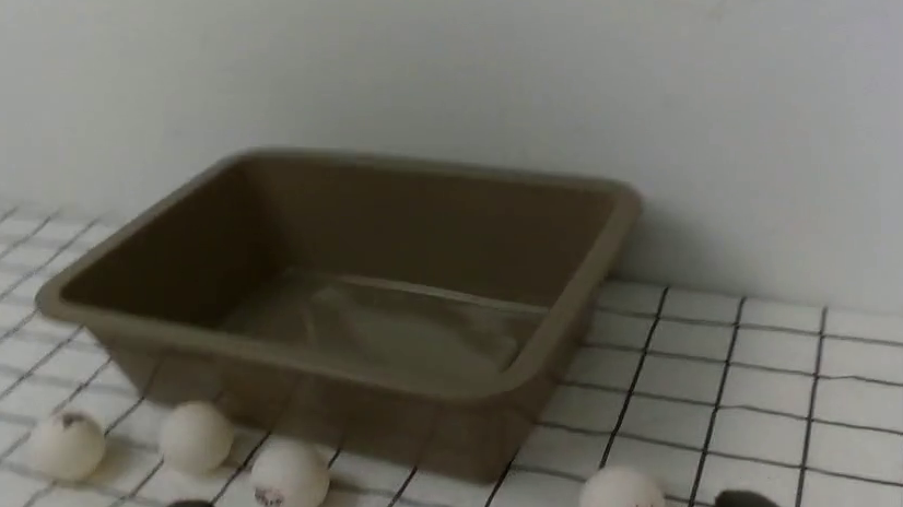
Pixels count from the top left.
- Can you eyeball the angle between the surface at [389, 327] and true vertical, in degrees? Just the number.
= 89
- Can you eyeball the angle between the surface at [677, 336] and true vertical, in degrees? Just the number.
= 90
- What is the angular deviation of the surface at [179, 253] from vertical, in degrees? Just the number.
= 13
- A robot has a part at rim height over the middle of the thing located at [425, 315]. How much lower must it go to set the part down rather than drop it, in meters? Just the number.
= 0.097
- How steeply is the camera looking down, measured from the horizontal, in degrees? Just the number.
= 29
